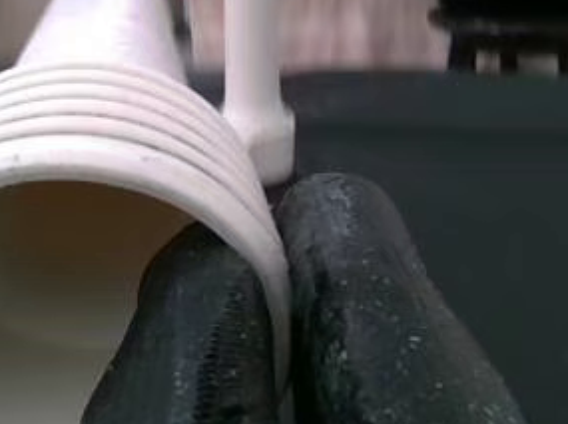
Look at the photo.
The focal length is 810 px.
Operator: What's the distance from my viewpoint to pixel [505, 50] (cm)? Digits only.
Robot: 116
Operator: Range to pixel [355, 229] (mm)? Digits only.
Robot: 81
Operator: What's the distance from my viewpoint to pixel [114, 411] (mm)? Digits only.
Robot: 63
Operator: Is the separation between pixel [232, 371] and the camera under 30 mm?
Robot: Nope.
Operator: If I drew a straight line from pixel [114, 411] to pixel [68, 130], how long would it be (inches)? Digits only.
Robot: 1
